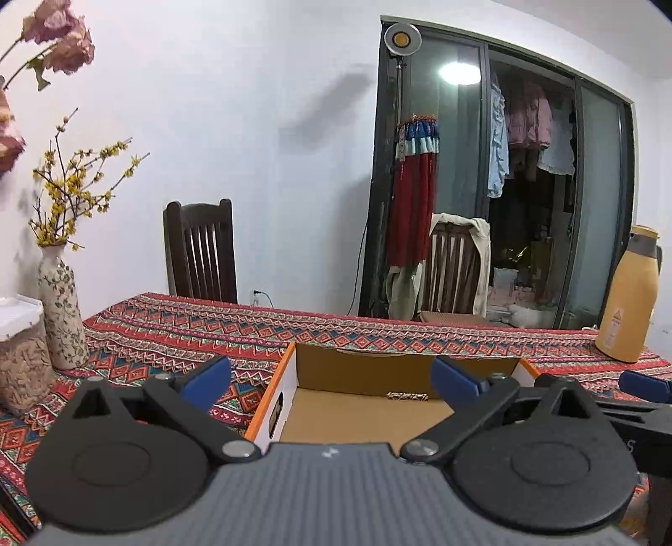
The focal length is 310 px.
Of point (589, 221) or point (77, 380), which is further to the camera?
point (589, 221)

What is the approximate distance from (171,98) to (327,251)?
135.5cm

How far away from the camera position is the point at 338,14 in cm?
155.2

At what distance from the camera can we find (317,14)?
1555 mm

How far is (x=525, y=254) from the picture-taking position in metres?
3.388

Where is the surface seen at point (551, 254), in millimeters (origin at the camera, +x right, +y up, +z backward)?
(2642, 311, -3094)

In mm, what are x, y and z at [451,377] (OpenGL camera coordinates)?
(47, -38, -113)

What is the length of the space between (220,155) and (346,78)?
1124 mm

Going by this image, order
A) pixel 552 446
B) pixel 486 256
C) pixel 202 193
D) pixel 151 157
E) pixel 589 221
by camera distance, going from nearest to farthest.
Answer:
pixel 552 446 < pixel 151 157 < pixel 202 193 < pixel 486 256 < pixel 589 221

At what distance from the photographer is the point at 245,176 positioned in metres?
1.341

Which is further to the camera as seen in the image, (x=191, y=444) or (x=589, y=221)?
(x=589, y=221)

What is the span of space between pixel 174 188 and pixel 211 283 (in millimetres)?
373

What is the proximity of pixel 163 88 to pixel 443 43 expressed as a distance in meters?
1.973

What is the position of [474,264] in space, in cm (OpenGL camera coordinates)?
(76.8, 8.5, -156.8)

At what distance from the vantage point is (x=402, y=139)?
141.0 cm

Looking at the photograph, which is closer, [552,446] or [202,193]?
[552,446]

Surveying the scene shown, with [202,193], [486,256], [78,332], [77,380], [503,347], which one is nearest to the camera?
[77,380]

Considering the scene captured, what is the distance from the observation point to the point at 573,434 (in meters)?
0.051

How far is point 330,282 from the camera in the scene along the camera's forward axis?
1964 millimetres

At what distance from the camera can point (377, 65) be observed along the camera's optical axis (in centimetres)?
162.7

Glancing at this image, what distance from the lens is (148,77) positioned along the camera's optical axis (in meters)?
0.553

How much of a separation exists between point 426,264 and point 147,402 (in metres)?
1.603

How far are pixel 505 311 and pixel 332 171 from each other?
2230 mm
